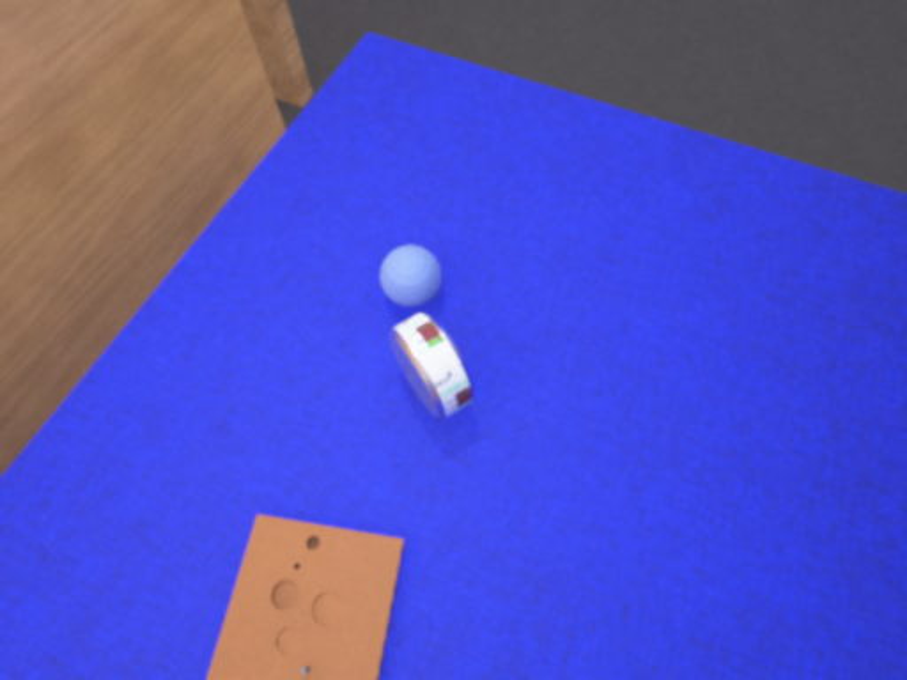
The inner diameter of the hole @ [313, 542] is 0.4 in.
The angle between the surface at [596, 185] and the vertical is 90°.
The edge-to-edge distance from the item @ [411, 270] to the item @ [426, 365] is 1.1 in.
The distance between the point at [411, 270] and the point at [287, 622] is 11.5 in.
